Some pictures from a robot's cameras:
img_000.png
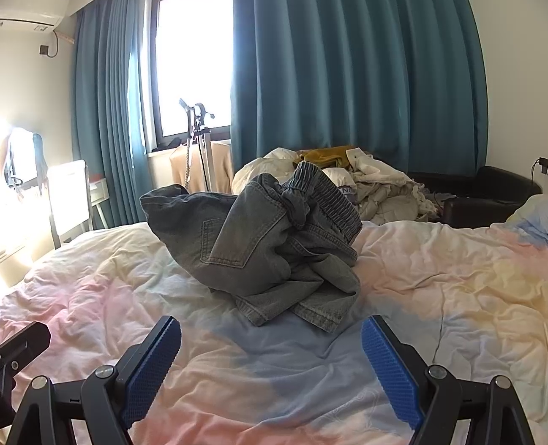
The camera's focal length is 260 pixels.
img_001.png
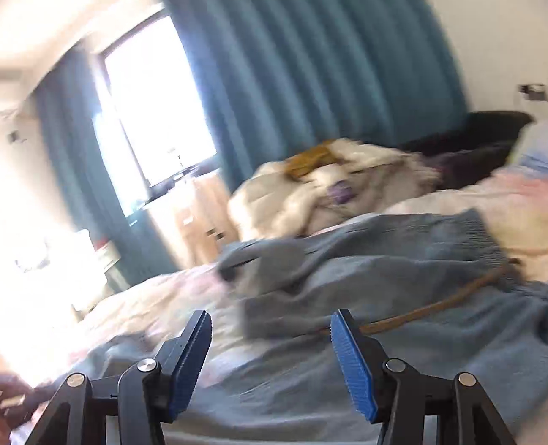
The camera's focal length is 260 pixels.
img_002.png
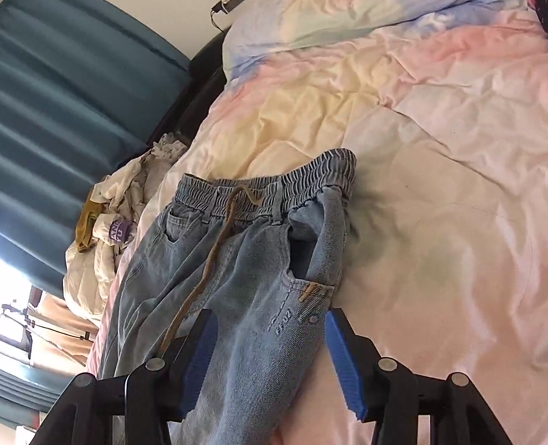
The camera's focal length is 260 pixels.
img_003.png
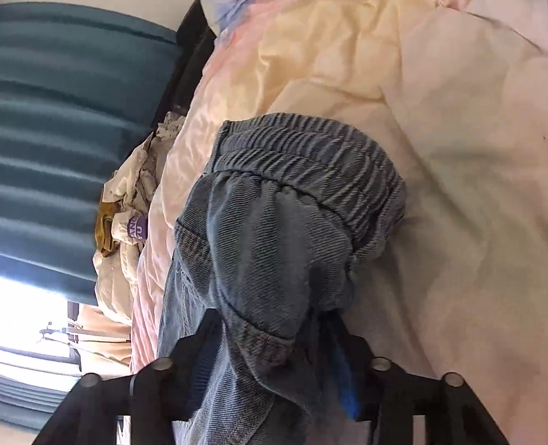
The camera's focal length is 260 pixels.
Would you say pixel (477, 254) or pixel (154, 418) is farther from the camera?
Probably pixel (477, 254).
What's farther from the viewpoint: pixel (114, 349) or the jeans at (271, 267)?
Pixel (114, 349) lies farther out.
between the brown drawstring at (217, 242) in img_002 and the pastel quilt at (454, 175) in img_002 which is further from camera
My answer is the brown drawstring.
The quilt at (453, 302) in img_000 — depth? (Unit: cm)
Depth: 35.6 centimetres.
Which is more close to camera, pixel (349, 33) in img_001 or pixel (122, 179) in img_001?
Pixel (349, 33) in img_001 sits closer.
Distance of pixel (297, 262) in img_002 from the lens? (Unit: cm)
Depth: 25.7 centimetres.
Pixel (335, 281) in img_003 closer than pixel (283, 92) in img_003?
yes
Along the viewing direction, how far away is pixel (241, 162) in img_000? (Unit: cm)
Depth: 154.5 centimetres.
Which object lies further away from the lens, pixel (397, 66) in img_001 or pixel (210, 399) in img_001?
Looks like pixel (397, 66) in img_001.
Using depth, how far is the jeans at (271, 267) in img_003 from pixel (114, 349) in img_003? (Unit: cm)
170.2 centimetres
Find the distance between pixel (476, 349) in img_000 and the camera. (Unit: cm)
That's 25.6 centimetres.
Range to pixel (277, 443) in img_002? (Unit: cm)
15.3 centimetres.
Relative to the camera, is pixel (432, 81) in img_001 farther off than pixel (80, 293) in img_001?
yes
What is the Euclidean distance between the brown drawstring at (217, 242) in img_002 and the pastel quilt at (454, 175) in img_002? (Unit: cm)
Somewhere around 27.8 centimetres.
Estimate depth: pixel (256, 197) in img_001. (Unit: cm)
Pixel (256, 197) in img_001 sits about 118.8 centimetres away.
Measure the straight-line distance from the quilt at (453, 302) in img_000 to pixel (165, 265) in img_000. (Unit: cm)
It's about 56.3 centimetres.
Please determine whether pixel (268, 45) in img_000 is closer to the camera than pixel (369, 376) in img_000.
no
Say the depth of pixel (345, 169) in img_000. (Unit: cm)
I'd estimate 107.2 centimetres.
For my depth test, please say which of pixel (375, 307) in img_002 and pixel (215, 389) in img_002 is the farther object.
Probably pixel (215, 389) in img_002.
